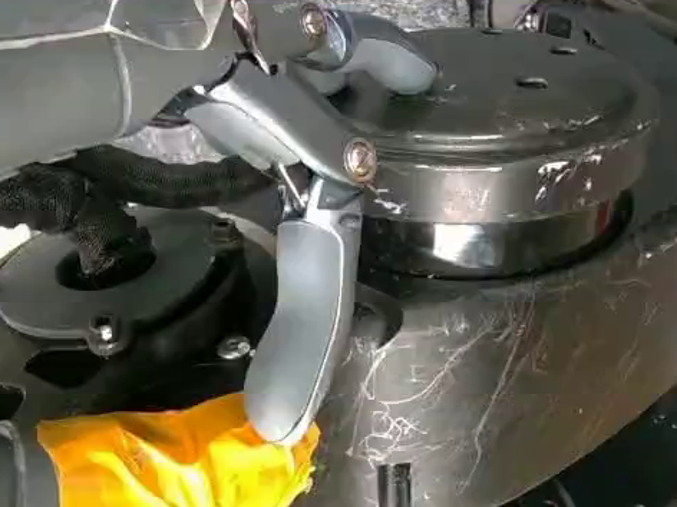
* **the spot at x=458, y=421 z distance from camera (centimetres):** 18
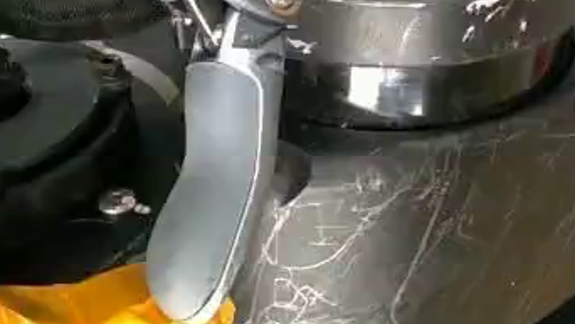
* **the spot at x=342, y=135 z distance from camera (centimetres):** 17
